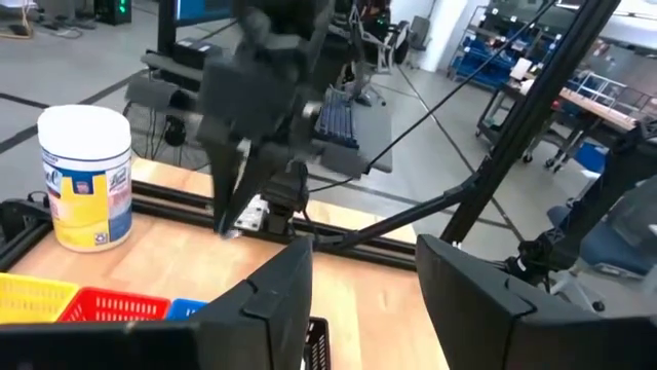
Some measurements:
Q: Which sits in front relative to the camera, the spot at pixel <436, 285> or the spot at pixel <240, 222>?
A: The spot at pixel <436, 285>
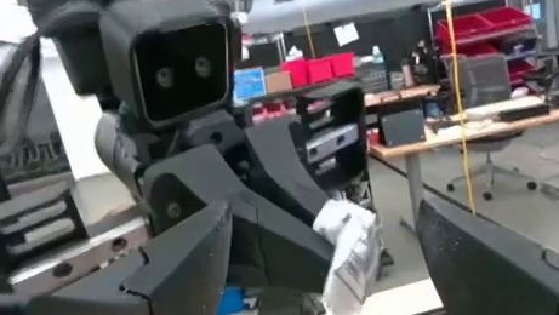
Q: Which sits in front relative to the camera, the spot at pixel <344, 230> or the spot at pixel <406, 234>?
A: The spot at pixel <344, 230>
